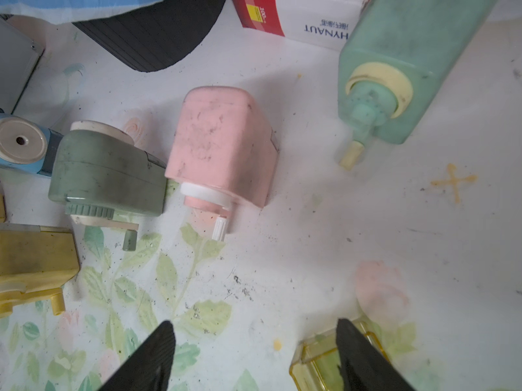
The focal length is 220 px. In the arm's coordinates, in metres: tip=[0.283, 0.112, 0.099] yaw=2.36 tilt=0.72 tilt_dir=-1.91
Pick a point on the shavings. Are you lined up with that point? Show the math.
Shavings: pixel (240, 285)
Going straight down, the gripper lands at: (295, 290)
Offset right in the image ~ -0.048 m
Offset up in the image ~ 0.000 m
Image right, in the arm's axes = (cos(yaw), sin(yaw)) = (cos(2.36), sin(2.36)) = (-0.710, 0.704)
Image up, in the arm's axes = (-sin(yaw), cos(yaw)) = (-0.704, -0.710)
Move = offset right * image right + offset up * image up = -0.048 * (-0.710, 0.704) + 0.000 * (-0.704, -0.710) = (0.034, -0.034) m
New position = tip + move = (0.283, 0.112) + (0.034, -0.034) = (0.317, 0.078) m
Distance to move = sqrt(0.034**2 + (-0.034)**2) = 0.048 m
Lined up (within 0.02 m)? 0.048 >= 0.02, so no
